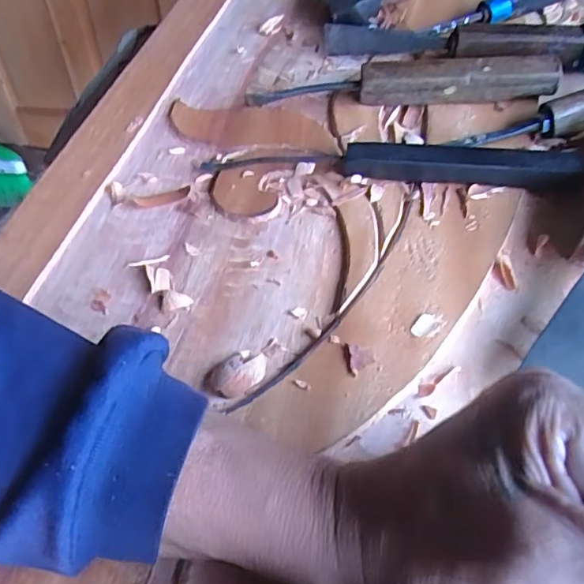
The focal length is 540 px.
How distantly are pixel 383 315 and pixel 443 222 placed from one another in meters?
0.080

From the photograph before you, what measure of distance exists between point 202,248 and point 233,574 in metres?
0.183

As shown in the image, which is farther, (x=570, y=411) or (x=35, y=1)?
(x=35, y=1)

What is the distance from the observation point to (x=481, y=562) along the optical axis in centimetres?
13.9

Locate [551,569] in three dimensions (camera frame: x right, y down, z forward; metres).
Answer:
(0.063, 0.068, 0.129)

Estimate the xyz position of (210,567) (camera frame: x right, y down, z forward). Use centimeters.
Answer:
(-3.4, 11.6, 22.7)

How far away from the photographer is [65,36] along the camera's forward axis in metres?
1.476

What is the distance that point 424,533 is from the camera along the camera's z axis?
154 mm

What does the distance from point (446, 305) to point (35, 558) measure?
22.2 centimetres

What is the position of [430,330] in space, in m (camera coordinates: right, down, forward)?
(0.074, 0.020, 0.286)

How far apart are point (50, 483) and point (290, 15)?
1.414ft

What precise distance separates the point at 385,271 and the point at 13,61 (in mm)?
1622

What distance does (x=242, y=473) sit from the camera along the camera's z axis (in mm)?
191

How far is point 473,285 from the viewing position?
0.301 metres

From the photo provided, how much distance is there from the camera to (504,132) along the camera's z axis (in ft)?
1.194

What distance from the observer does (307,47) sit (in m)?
0.449

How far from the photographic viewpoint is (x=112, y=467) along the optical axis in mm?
192

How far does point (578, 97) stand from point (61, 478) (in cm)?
37.3

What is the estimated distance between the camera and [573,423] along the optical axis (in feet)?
0.503

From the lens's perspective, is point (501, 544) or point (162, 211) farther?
point (162, 211)

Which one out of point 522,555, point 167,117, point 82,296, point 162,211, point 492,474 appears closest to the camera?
point 522,555

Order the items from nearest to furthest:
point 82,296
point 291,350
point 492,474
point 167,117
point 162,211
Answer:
point 492,474 → point 291,350 → point 82,296 → point 162,211 → point 167,117

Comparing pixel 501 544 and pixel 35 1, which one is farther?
pixel 35 1
